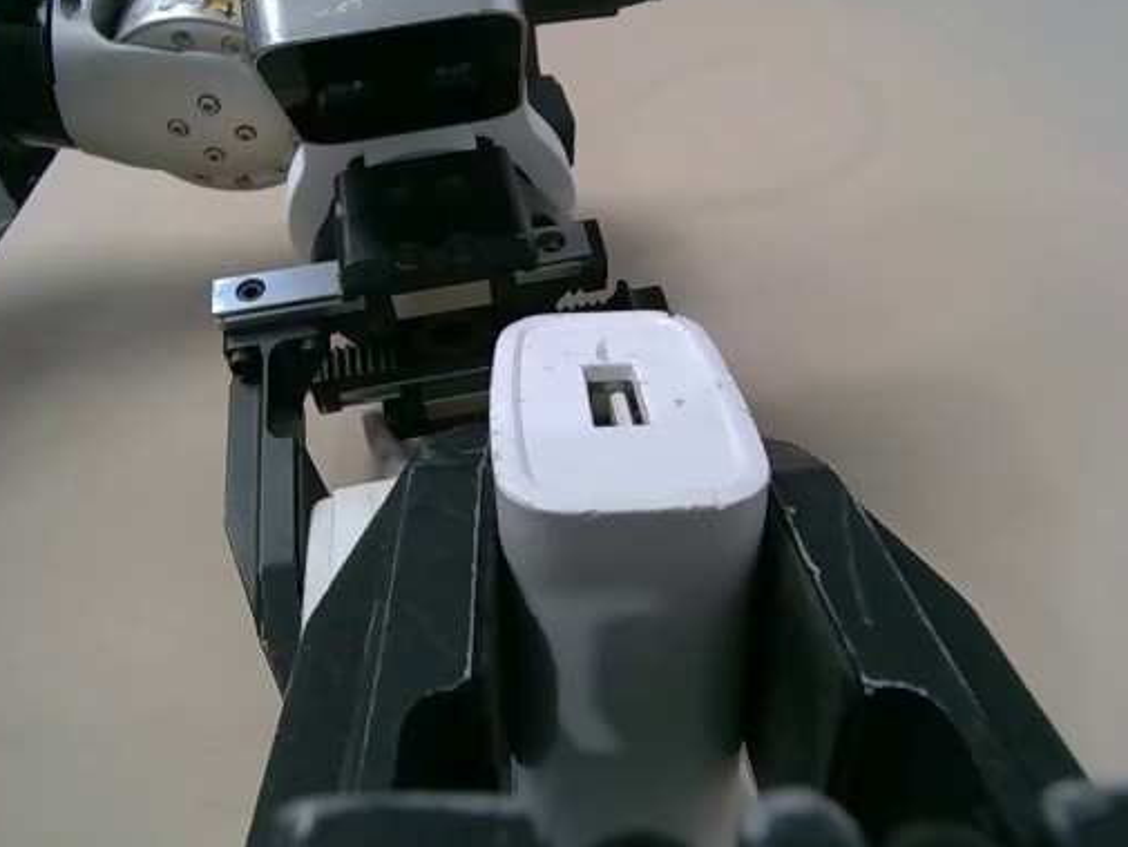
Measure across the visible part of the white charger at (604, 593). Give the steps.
Actual span ~ 1.8 cm
Endpoints: (524, 597), (747, 588)
Apparent span = sqrt((747 - 524)**2 + (597 - 588)**2) = 223 px
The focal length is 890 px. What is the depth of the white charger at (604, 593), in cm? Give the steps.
Depth = focal length * actual span / apparent span = 890 * 1.8 / 223 = 7.2 cm
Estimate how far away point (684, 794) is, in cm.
7.9
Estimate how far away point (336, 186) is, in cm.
17.5
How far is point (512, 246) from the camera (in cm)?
15.7
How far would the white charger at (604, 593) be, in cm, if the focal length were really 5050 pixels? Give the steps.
Depth = focal length * actual span / apparent span = 5050 * 1.8 / 223 = 40.8 cm
